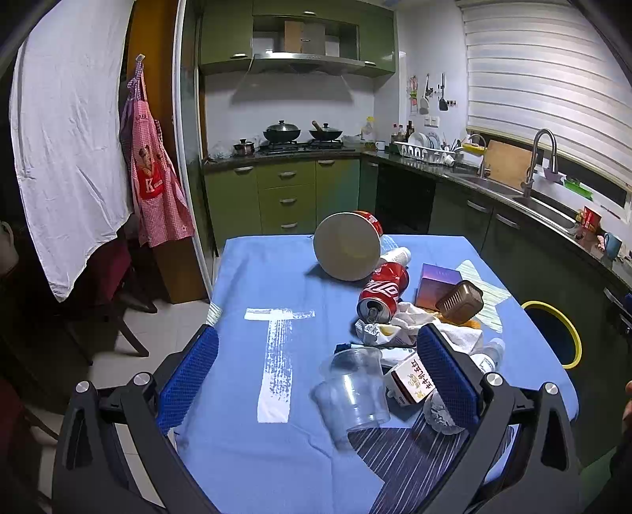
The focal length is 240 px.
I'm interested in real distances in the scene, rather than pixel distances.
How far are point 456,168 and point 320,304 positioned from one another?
159.3 cm

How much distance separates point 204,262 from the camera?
4.300ft

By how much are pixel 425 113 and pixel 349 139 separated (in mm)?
827

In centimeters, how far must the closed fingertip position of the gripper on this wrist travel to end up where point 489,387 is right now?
9.5

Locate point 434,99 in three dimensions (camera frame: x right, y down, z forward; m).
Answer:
(0.986, -1.318, 1.482)

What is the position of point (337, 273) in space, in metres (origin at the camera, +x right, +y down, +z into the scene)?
(0.047, 0.024, 0.466)

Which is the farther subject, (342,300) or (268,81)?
(268,81)

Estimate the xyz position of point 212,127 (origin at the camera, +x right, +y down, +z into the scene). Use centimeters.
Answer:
(-89.2, -118.1, 179.1)

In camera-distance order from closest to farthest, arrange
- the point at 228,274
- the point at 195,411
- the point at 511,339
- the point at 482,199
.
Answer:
the point at 195,411
the point at 511,339
the point at 228,274
the point at 482,199

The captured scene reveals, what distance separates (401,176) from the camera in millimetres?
1429

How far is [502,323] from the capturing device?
1.101 feet

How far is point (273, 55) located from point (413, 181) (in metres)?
1.373

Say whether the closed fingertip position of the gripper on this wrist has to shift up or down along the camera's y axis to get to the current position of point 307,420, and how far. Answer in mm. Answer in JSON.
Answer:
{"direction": "down", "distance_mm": 147}

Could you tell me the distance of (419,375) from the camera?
237mm

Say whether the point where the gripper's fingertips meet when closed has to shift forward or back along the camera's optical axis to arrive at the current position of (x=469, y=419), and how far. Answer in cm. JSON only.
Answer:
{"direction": "back", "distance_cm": 7.5}

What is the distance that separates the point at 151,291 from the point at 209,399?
5.421 feet

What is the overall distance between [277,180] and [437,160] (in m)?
1.170

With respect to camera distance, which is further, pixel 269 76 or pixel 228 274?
pixel 269 76

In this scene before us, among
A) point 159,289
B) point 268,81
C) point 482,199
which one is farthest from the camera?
point 268,81

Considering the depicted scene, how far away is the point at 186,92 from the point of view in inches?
42.14

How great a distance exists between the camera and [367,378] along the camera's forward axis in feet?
0.780

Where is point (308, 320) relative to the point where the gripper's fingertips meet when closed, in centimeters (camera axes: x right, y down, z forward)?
(-0.7, 6.0, 24.5)

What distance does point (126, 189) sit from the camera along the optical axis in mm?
914

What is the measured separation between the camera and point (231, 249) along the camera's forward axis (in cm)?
55.5

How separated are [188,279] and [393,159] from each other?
1576 millimetres

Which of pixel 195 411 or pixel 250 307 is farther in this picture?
pixel 250 307

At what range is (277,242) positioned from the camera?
0.568 metres
